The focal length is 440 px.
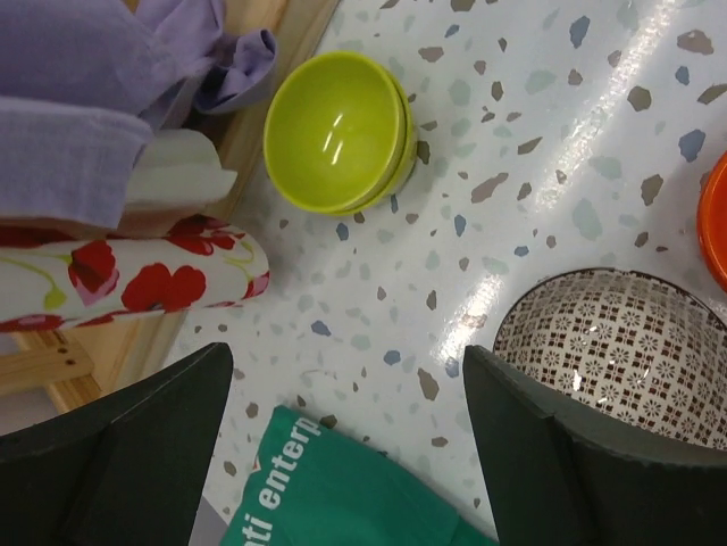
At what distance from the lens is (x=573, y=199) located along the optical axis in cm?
29.6

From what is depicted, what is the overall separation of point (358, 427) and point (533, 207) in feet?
0.76

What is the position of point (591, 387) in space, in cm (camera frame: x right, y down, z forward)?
(13.8, 6.9, 27.4)

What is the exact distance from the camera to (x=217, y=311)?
0.46 m

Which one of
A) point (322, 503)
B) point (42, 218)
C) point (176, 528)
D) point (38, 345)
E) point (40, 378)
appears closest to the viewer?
point (176, 528)

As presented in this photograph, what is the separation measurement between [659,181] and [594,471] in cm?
26.9

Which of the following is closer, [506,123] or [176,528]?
[176,528]

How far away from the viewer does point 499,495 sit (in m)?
0.11

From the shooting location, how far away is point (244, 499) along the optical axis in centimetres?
35.7

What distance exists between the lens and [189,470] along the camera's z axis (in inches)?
4.38

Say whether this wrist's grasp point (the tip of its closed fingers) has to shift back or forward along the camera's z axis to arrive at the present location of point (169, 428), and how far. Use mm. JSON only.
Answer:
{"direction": "back", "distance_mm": 49}

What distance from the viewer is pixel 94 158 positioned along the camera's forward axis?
177mm

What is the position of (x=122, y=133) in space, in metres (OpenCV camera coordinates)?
(-0.098, -0.057, 0.174)

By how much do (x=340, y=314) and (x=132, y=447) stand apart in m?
0.31

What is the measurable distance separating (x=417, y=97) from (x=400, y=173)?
80 mm

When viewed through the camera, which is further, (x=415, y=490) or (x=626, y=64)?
(x=415, y=490)

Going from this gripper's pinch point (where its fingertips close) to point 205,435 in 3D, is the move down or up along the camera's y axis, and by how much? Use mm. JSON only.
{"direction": "down", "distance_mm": 19}

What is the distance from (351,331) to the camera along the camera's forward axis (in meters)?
0.38

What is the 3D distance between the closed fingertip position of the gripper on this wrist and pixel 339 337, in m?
0.24

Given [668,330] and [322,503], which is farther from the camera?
[322,503]

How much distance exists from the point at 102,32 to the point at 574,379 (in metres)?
0.32

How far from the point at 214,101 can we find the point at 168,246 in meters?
0.13

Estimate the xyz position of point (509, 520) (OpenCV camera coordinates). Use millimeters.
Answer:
(32, 56, 100)

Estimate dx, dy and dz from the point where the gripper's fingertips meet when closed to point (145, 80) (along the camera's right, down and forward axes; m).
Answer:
(-0.103, -0.121, 0.068)

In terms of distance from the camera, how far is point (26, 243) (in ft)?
0.73

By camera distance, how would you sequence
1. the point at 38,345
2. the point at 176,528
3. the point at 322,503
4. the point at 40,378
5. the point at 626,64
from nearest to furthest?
1. the point at 176,528
2. the point at 626,64
3. the point at 322,503
4. the point at 40,378
5. the point at 38,345

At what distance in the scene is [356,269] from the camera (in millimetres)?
379
